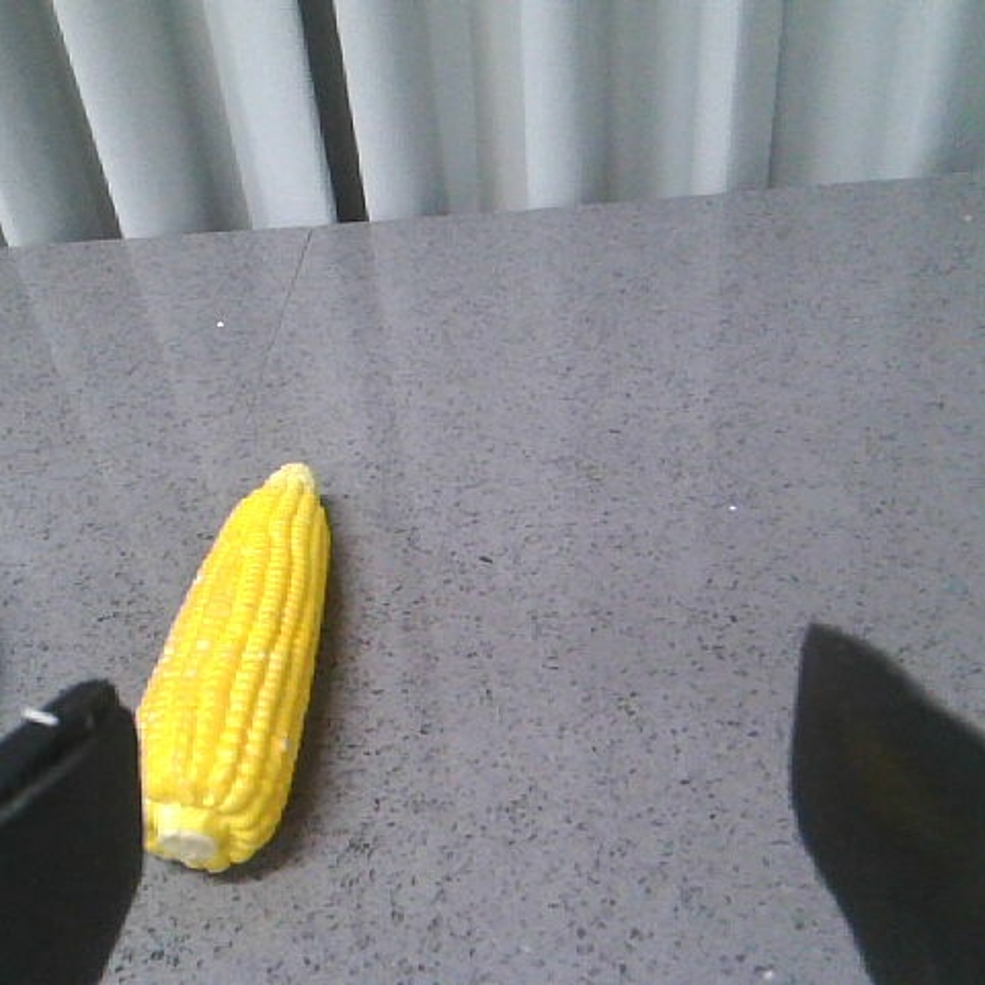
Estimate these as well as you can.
A gripper closing on the corn at (x=239, y=665) needs an opening of about 4.9 centimeters.
The z-distance from the camera to the corn at (x=239, y=665) is 31.7 centimeters.
